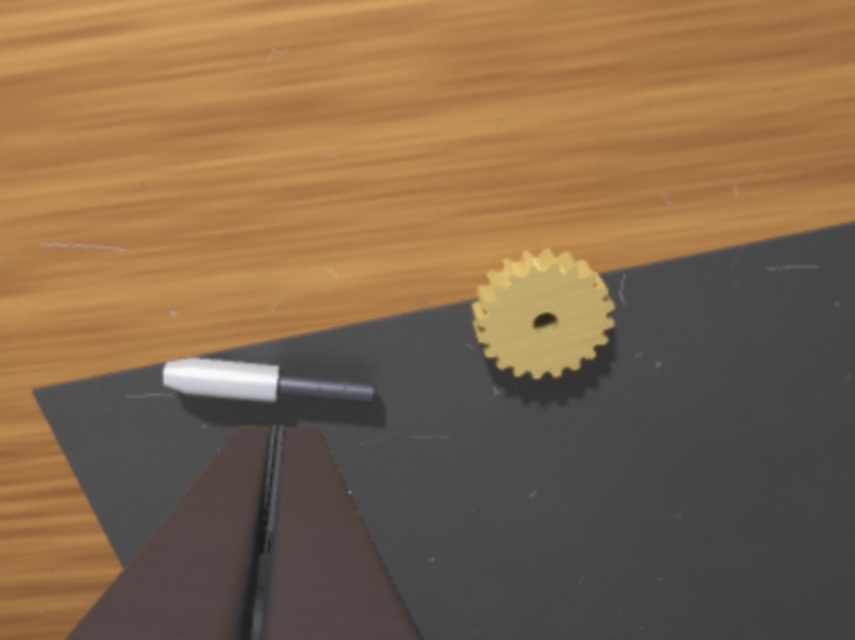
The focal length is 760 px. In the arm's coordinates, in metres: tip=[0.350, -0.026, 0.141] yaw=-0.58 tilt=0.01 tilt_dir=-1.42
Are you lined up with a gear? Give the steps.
Gear: pixel (547, 332)
Going straight down, the gripper lands at: (297, 234)
Error right in the picture ≈ 0.072 m
Error up in the picture ≈ -0.023 m
Picture right, in the arm's axes = (cos(yaw), sin(yaw)) = (cos(-0.58), sin(-0.58)) = (0.836, -0.548)
Picture up, in the arm's axes = (-sin(yaw), cos(yaw)) = (0.548, 0.836)
Move = error right · picture right + error up · picture up = 0.072 · (0.836, -0.548) + (-0.023) · (0.548, 0.836) = (0.048, -0.059) m
Target = tip + move = (0.350, -0.026) + (0.048, -0.059) = (0.398, -0.085) m
Distance to move = √(0.048² + (-0.059)²) = 0.076 m
Lined up (within 0.02 m)? 0.076 ≥ 0.02, so no
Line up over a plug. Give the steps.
Plug: pixel (258, 381)
Going straight down, the gripper lands at: (297, 234)
Error right in the picture ≈ -0.010 m
Error up in the picture ≈ -0.043 m
Picture right, in the arm's axes = (cos(yaw), sin(yaw)) = (cos(-0.58), sin(-0.58)) = (0.836, -0.548)
Picture up, in the arm's axes = (-sin(yaw), cos(yaw)) = (0.548, 0.836)
Move = error right · picture right + error up · picture up = -0.010 · (0.836, -0.548) + (-0.043) · (0.548, 0.836) = (-0.032, -0.030) m
Target = tip + move = (0.350, -0.026) + (-0.032, -0.030) = (0.318, -0.056) m
Distance to move = √((-0.032)² + (-0.030)²) = 0.044 m
Lined up to begin with (within 0.02 m)? 0.044 ≥ 0.02, so no
